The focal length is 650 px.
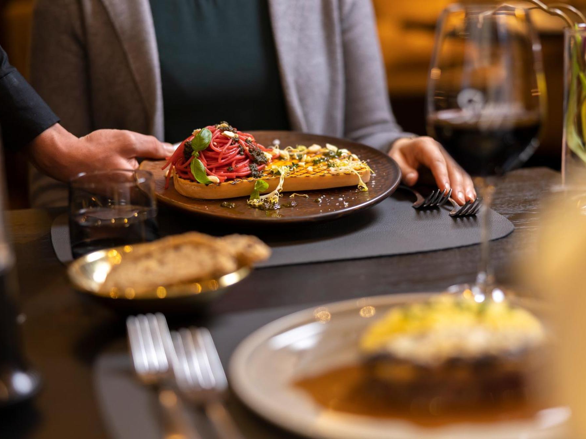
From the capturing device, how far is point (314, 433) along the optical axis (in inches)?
21.6

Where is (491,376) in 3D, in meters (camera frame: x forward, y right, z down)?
(0.59, 0.18, 0.14)

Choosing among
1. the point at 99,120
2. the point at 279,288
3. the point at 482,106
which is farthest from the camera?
the point at 99,120

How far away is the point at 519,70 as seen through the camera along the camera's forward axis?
0.76 meters

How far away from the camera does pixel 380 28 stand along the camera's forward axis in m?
4.73

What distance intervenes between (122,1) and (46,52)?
0.99 ft

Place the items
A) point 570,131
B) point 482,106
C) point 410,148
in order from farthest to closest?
point 410,148, point 570,131, point 482,106

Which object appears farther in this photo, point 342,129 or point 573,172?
point 342,129

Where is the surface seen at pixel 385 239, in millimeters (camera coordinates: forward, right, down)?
(1199, 170, 37)

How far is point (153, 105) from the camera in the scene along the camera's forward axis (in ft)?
6.69

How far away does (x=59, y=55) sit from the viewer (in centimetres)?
211

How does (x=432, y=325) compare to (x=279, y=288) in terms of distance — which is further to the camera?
(x=279, y=288)

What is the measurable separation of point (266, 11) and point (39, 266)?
143cm

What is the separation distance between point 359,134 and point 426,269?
50.2 inches

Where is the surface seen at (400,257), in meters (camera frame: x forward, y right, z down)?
(1.12, 0.18, 0.07)

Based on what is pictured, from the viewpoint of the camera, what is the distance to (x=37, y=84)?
2.11 m

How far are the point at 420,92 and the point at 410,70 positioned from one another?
7.0 inches

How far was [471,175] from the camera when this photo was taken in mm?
844

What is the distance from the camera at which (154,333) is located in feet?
2.45

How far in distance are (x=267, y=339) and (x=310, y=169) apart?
0.75 m

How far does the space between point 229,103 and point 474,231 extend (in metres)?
1.21

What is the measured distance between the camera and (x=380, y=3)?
15.3 ft
